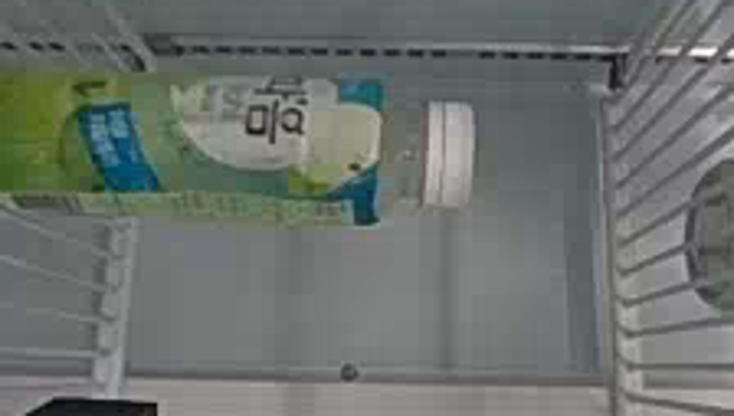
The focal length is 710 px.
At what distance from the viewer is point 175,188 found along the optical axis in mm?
258

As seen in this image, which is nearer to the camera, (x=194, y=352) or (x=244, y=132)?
(x=244, y=132)

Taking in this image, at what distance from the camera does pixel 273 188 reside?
0.254m

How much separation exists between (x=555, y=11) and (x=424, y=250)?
6.22 inches

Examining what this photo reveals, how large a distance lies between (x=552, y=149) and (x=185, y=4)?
23.0 centimetres

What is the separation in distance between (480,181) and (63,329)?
252mm

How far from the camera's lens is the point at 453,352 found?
0.418m

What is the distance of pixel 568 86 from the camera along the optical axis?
17.29 inches

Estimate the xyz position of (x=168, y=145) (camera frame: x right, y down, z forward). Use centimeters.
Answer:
(-6.8, -2.2, 24.9)

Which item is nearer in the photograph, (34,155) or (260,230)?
(34,155)

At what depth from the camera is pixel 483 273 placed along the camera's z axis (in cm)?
42.6

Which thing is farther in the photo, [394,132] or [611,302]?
[611,302]

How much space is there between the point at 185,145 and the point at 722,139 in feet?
0.648

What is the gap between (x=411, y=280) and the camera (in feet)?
1.403

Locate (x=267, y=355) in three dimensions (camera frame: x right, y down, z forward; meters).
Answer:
(-0.057, 0.086, 0.424)

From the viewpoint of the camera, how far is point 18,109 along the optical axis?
255 mm

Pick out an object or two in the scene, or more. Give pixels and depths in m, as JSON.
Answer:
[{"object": "green bottle", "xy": [188, 145], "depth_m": 0.249}]

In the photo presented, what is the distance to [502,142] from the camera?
438mm
